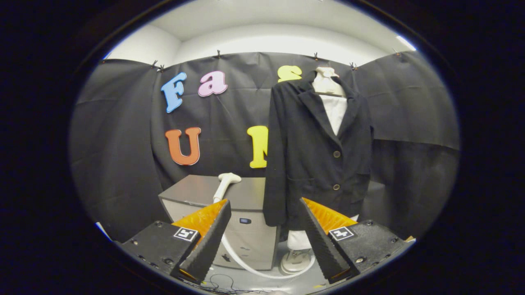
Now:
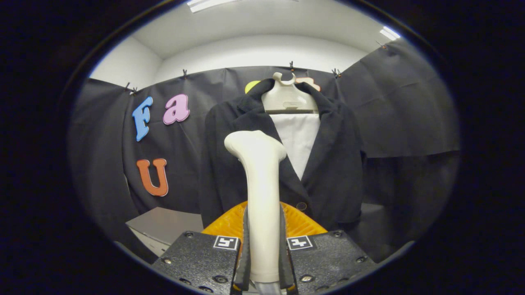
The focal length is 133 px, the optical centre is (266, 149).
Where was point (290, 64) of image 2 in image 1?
[315, 55]
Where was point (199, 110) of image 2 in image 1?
[236, 85]
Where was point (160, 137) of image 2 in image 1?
[194, 108]
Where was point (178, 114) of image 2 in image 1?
[215, 87]
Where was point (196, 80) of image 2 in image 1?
[230, 60]
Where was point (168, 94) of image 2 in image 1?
[202, 70]
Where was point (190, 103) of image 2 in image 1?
[226, 79]
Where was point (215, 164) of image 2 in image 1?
[287, 122]
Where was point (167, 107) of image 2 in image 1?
[202, 82]
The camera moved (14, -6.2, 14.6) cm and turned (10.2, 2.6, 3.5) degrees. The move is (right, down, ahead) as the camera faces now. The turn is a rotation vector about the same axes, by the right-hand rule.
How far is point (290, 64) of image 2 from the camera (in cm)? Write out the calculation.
Same point in image 1: (315, 55)
Lens distortion: too large to triangulate
Depth ≈ 83.6 cm
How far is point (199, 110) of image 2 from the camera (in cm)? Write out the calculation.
Same point in image 1: (236, 85)
Lens distortion: too large to triangulate
Depth ≈ 68.4 cm
